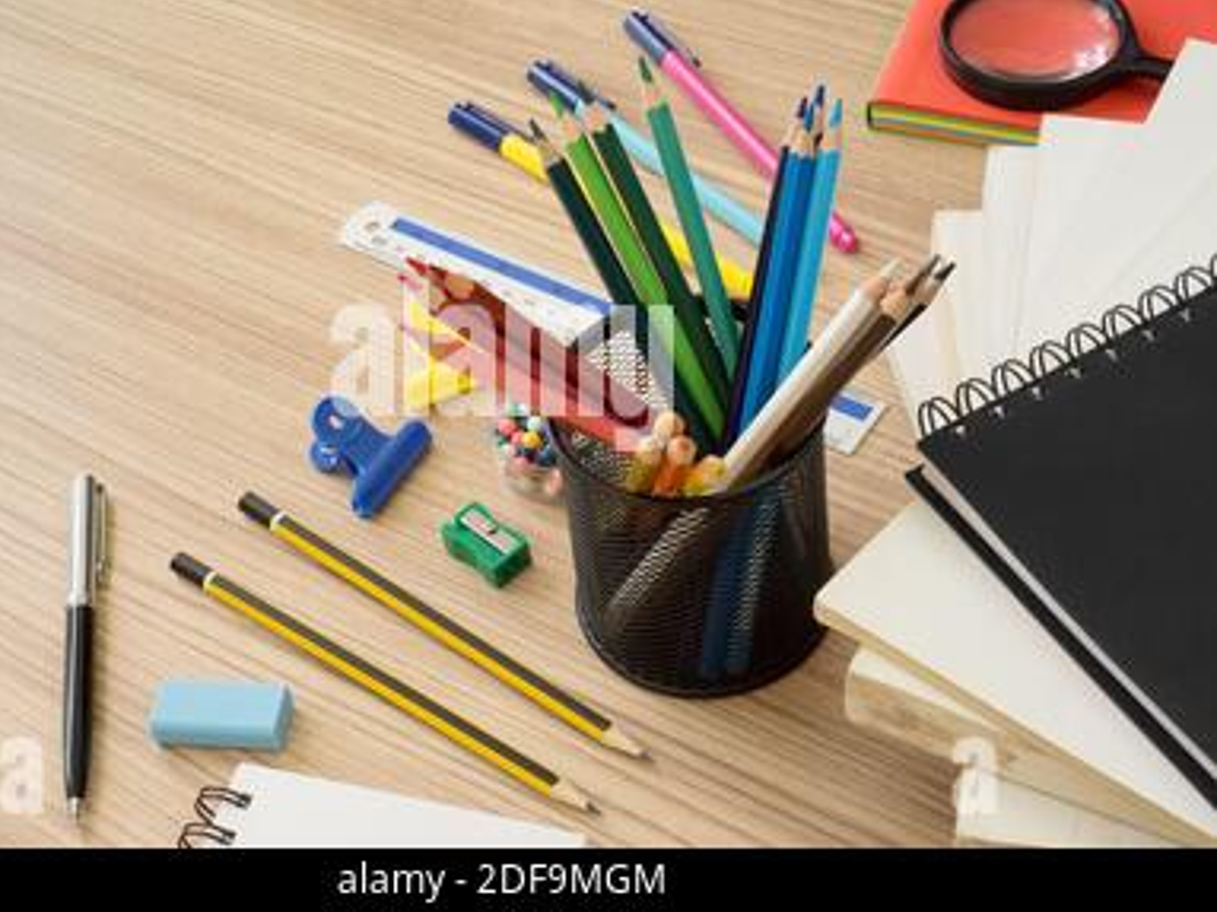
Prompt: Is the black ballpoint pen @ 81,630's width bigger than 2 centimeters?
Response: no

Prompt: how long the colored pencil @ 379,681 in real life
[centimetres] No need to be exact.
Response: 17 centimeters, roughly.

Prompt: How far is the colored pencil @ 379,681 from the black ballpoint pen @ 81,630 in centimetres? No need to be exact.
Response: ~12 centimeters

